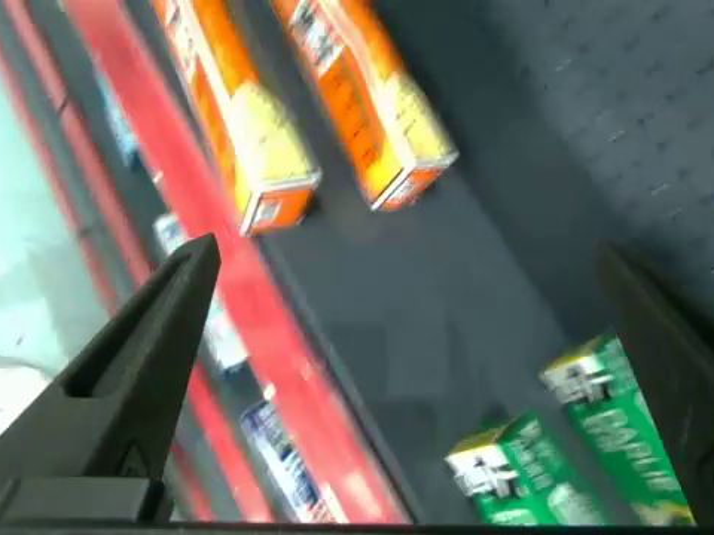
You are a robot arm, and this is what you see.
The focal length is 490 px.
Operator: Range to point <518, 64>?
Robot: Roughly 0.431 m from the viewpoint.
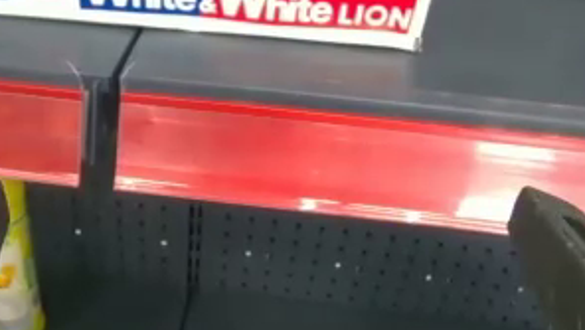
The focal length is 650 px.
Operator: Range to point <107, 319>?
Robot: Roughly 0.670 m from the viewpoint.
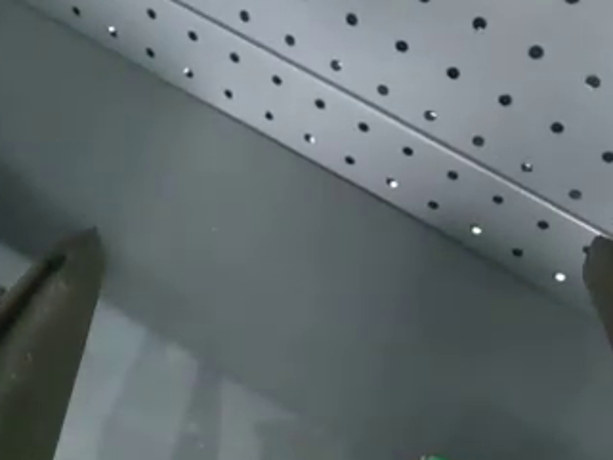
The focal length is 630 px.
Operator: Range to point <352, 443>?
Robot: Roughly 0.267 m from the viewpoint.
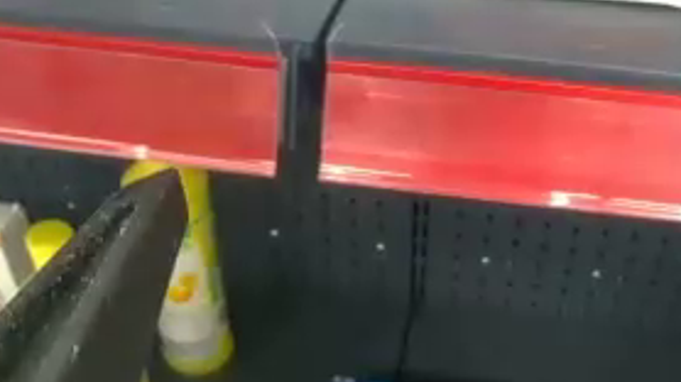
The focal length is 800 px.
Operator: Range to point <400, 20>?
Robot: Roughly 0.278 m from the viewpoint.
